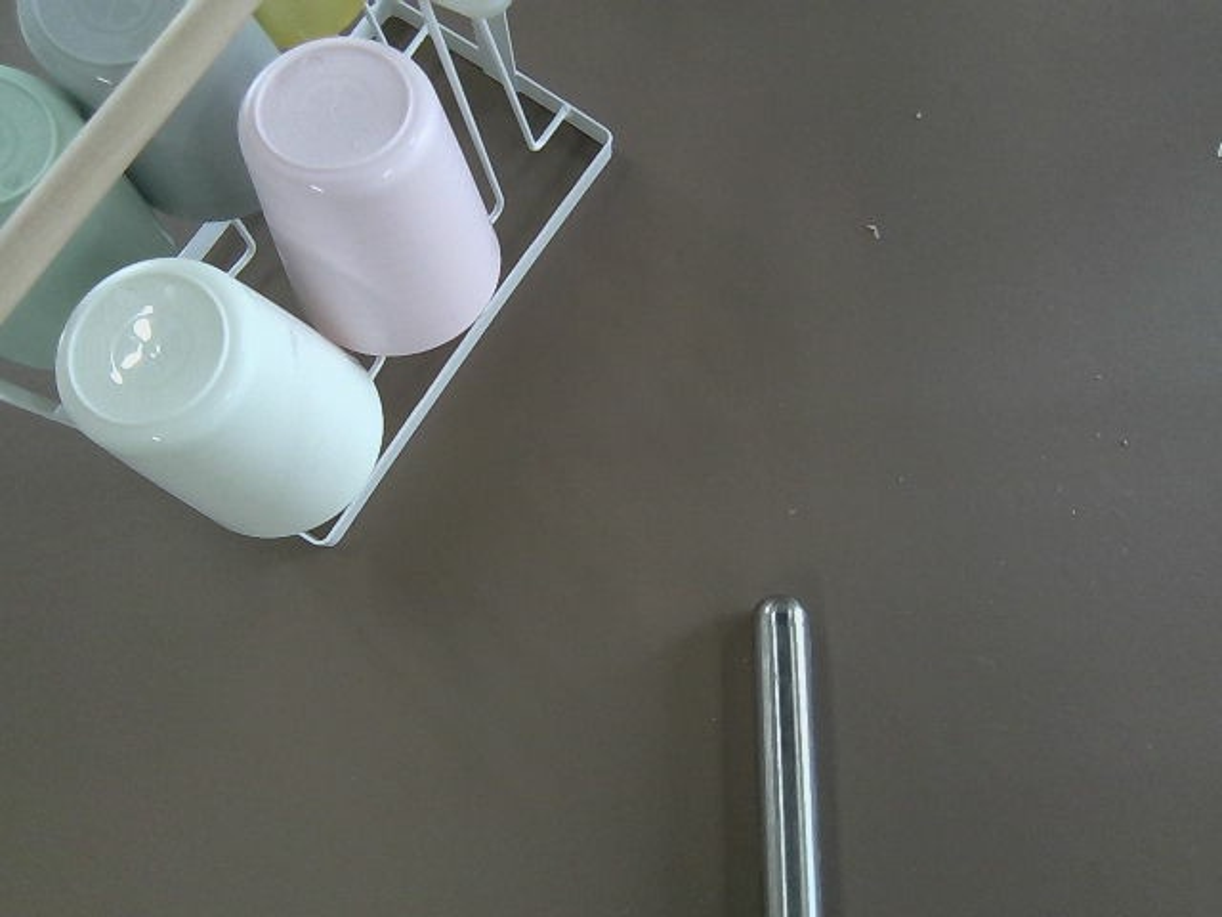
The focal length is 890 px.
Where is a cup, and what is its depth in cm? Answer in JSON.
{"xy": [214, 392], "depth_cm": 23.8}
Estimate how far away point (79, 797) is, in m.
0.378
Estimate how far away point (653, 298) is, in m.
0.414
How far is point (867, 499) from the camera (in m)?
0.400
